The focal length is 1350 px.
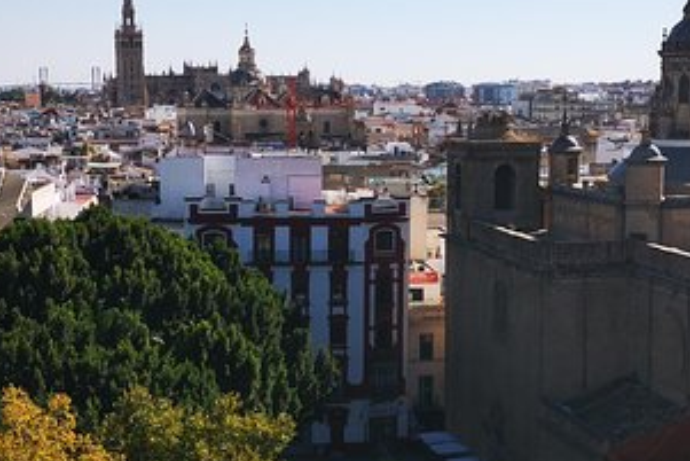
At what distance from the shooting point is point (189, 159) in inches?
2093

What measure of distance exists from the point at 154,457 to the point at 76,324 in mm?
7840

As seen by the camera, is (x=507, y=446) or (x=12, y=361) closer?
(x=12, y=361)

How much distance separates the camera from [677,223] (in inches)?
1576

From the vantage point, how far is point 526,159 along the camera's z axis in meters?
46.4

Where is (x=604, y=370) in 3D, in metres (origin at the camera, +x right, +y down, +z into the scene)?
(7.66, 4.14, 39.94)

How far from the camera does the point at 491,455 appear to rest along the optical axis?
4520cm

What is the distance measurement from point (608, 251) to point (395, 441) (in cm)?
1432

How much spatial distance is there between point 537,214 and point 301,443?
12.3 meters

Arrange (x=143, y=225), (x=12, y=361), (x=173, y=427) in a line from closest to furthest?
(x=173, y=427), (x=12, y=361), (x=143, y=225)

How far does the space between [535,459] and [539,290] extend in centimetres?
520

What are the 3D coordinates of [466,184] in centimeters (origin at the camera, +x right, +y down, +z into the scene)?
(417, -157, 4643)

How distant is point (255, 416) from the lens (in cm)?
2756

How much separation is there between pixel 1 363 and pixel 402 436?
2270 centimetres

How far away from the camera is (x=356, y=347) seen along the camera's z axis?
164 ft

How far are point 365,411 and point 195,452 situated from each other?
2508 cm

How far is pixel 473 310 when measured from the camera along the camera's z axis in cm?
4684

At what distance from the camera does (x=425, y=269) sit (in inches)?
2313

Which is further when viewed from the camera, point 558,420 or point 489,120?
point 489,120

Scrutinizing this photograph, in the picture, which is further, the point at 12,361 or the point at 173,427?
the point at 12,361

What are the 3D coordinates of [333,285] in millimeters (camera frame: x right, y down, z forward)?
(-417, 2017, 49426)

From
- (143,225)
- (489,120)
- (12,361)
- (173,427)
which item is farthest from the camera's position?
(489,120)

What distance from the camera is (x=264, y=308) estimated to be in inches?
1533
